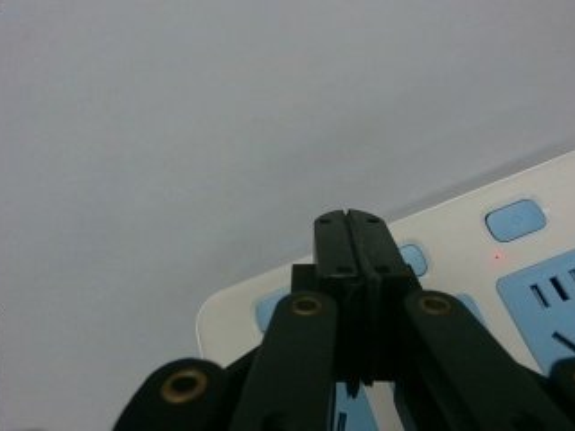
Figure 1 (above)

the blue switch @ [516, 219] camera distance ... 13 cm
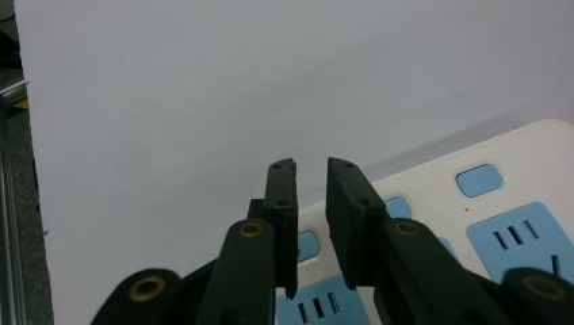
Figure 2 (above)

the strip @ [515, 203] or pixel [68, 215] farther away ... pixel [68, 215]
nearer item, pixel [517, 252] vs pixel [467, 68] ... pixel [517, 252]
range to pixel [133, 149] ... 20 cm
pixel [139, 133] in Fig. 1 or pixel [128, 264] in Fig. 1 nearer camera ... pixel [128, 264] in Fig. 1
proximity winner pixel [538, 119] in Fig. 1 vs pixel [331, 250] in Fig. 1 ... pixel [331, 250] in Fig. 1
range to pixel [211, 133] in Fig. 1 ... 22 cm
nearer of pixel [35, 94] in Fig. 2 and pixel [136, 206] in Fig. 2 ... pixel [136, 206] in Fig. 2
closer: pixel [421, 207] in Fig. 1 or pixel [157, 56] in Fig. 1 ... pixel [421, 207] in Fig. 1
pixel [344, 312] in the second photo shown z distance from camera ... 12 cm
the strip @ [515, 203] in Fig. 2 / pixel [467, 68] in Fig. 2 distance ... 10 cm
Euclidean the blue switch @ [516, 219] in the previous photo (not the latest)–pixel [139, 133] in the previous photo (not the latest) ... 20 cm
